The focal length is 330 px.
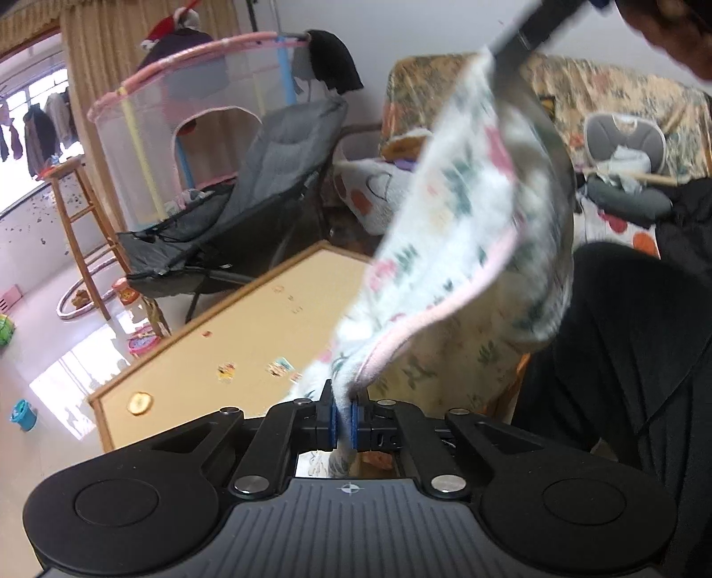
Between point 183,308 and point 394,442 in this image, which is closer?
point 394,442

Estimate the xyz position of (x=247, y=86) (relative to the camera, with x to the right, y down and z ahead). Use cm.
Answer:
(-44.6, -92.6, 113.3)

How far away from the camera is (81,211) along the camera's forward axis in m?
1.338

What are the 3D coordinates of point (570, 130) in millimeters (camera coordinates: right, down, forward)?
(862, -713, 1003)

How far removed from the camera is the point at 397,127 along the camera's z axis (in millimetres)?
1477

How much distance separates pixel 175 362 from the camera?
0.447 m

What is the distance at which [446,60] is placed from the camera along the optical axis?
1232 mm

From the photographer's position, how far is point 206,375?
1.371 feet

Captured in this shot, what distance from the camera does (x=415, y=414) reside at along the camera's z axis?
0.098 metres

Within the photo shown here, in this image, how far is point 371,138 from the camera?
5.256 feet

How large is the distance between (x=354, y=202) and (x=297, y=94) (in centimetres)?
59.5

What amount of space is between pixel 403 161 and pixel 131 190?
1.279 metres

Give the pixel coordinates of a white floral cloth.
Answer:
(467,222)

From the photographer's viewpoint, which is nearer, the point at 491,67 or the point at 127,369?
the point at 491,67

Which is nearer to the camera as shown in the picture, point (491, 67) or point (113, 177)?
point (491, 67)

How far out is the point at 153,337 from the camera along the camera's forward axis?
1183 millimetres

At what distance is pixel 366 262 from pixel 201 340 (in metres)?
0.300

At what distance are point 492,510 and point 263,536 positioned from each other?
0.132 ft
